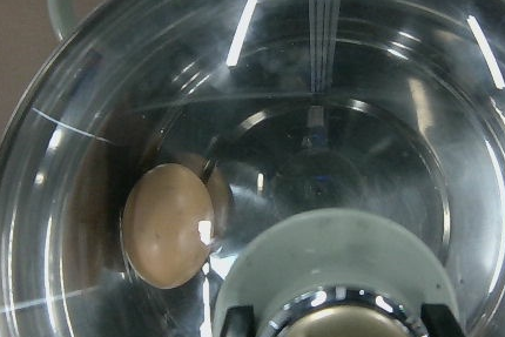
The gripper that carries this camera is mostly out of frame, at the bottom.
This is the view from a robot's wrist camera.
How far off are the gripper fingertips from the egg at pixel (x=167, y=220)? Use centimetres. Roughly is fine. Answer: around 12 cm
